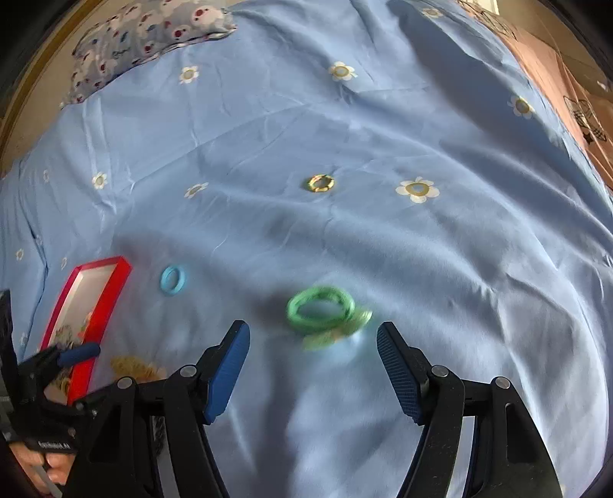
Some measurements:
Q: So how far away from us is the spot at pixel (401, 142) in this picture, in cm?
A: Approx. 29.5 centimeters.
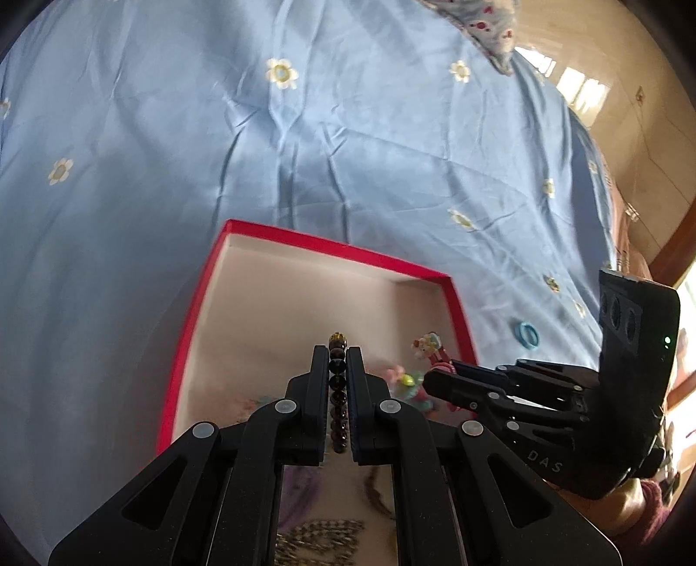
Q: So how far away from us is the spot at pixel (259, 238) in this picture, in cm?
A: Approx. 20.2 centimeters.
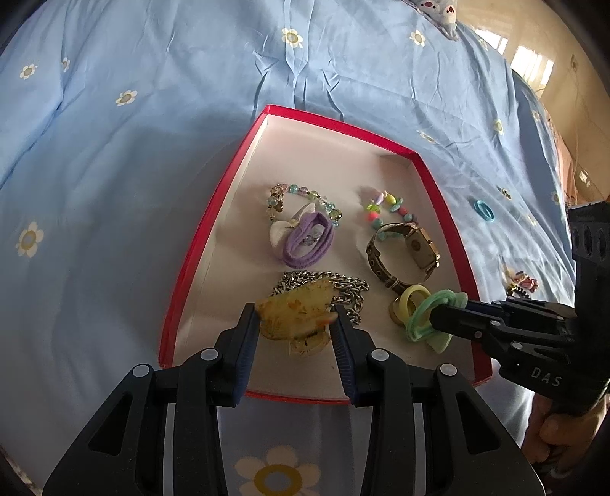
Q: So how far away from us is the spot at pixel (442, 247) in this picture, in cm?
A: Approx. 19.4 centimeters.
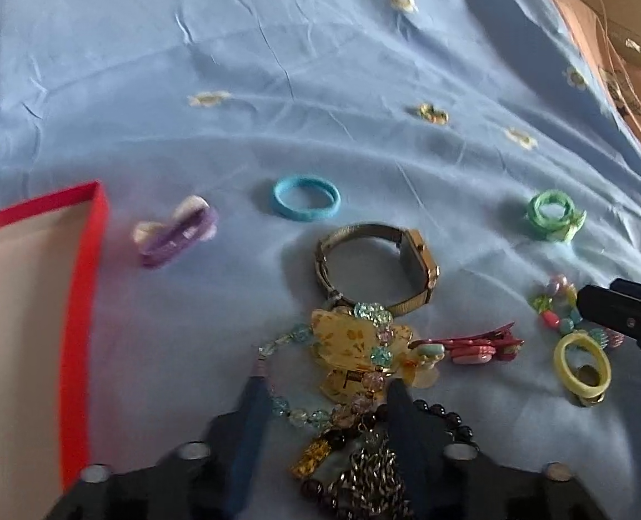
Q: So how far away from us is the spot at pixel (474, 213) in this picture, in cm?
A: Approx. 21.0 centimeters.
